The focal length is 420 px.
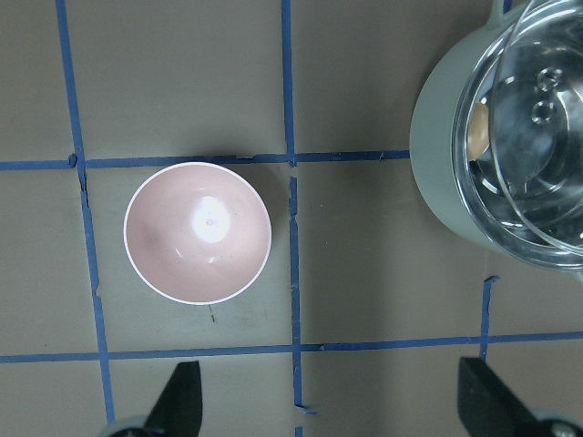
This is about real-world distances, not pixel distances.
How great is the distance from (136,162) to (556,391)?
0.607 m

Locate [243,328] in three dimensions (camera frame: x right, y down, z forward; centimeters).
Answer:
(-6.2, 13.4, 52.3)

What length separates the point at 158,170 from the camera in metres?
0.483

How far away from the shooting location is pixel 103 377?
0.529 metres

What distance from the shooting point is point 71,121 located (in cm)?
46.9

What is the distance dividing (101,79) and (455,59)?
36.8 centimetres

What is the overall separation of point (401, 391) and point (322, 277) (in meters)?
0.189

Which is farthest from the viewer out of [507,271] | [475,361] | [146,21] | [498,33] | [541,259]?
[507,271]

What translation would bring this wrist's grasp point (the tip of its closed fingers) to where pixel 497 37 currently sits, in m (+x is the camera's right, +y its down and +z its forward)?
(0.154, -0.206, 0.183)

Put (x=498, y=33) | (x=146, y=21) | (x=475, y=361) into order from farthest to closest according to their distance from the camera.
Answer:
(x=146, y=21)
(x=498, y=33)
(x=475, y=361)

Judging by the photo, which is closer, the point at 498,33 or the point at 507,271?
the point at 498,33

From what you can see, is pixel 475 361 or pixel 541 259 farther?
pixel 541 259

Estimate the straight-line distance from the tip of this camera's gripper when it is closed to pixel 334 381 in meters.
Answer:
0.412

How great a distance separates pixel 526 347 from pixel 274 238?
35.5cm

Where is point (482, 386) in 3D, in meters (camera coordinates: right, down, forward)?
(0.057, 0.050, 0.127)

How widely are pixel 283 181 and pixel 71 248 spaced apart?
0.860 ft

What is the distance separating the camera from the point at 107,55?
457 mm

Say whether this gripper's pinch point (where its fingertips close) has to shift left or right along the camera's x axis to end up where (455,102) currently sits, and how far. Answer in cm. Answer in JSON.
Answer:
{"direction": "right", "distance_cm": 12.5}

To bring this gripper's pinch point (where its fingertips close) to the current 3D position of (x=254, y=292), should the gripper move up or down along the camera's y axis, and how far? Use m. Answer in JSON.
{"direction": "down", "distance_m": 0.031}

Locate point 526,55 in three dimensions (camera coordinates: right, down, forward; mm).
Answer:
(233, -164, 421)

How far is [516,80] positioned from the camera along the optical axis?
43.4 centimetres

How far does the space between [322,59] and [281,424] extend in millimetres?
455

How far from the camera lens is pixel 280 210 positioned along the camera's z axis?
0.497 meters

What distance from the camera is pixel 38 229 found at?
0.491 metres

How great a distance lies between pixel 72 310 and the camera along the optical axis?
0.511 m

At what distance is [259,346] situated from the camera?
1.735ft

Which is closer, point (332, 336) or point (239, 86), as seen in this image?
point (239, 86)
